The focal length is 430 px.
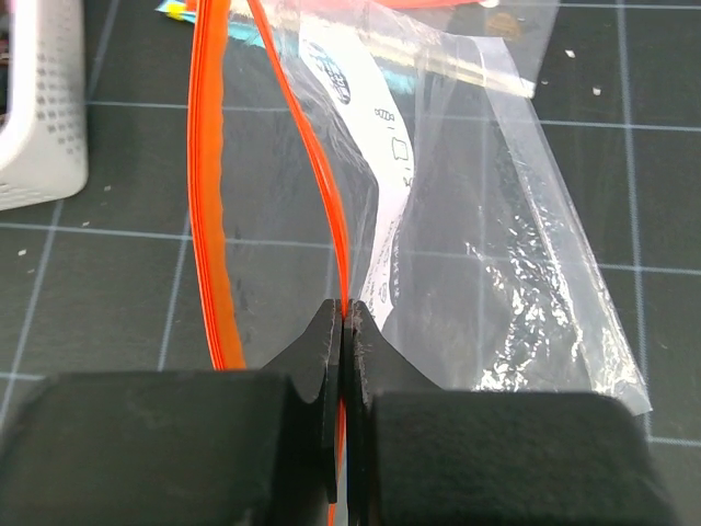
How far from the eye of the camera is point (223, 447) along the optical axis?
0.102 feet

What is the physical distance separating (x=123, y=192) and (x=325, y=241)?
16.1 centimetres

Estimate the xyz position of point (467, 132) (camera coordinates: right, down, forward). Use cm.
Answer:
(8.5, -9.6, 31.6)

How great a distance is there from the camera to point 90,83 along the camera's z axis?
13.76 inches

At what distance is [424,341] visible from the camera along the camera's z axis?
0.283 m

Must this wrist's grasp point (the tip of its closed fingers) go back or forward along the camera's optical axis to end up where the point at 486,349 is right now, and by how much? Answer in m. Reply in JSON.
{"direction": "forward", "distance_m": 0.132}

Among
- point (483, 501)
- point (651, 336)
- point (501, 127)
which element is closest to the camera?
point (483, 501)

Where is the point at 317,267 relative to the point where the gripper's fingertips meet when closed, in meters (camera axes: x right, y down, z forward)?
(-0.022, -0.014, 0.151)

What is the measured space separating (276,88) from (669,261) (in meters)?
0.309

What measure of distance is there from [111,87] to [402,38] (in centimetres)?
23.9

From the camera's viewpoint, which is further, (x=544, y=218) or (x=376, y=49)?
(x=376, y=49)

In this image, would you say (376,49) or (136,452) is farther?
(376,49)

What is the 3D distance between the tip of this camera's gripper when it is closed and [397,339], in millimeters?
141

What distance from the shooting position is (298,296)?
29.6cm

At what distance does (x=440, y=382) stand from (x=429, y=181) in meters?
0.139

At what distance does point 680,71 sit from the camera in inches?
12.63

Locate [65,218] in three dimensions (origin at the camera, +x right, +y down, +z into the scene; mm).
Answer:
(-217, -33, 321)

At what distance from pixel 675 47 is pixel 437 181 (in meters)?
0.216

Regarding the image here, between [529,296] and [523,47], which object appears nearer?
[529,296]

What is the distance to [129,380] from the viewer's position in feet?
0.113

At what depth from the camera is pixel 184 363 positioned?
29.0cm

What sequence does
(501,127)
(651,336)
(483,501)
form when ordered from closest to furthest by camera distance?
(483,501), (651,336), (501,127)

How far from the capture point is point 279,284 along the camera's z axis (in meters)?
0.299

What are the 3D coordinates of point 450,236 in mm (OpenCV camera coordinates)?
(68, -18, 298)

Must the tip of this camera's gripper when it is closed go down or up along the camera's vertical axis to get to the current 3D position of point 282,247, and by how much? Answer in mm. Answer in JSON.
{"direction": "up", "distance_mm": 29}

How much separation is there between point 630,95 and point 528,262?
155mm

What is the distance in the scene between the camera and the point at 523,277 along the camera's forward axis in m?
0.290
